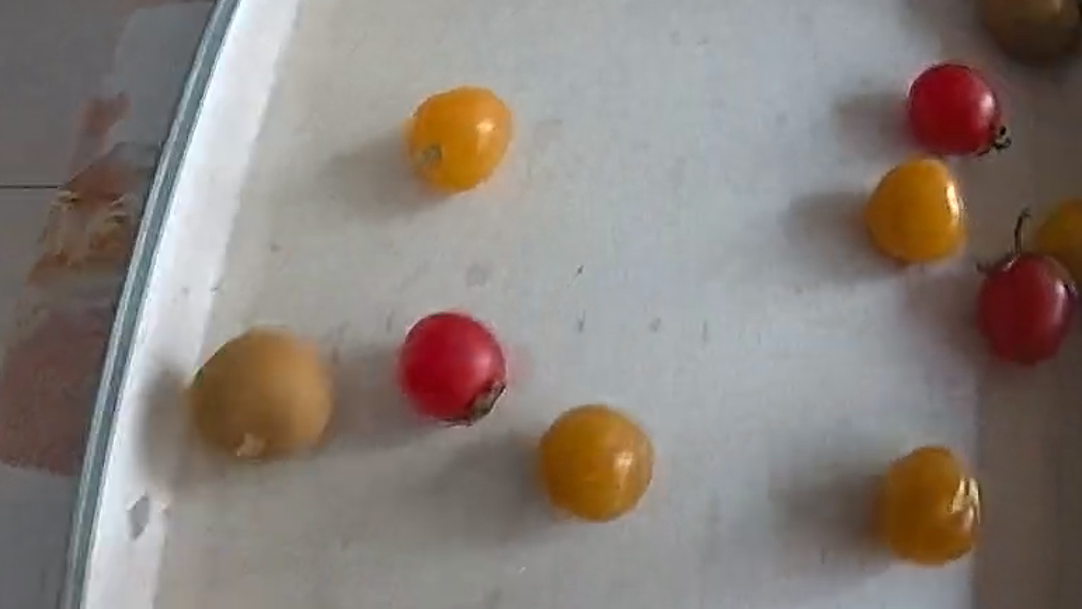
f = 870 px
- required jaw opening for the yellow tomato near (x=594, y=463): 22mm
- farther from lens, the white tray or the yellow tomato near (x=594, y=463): the white tray
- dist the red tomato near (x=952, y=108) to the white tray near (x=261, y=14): 158mm
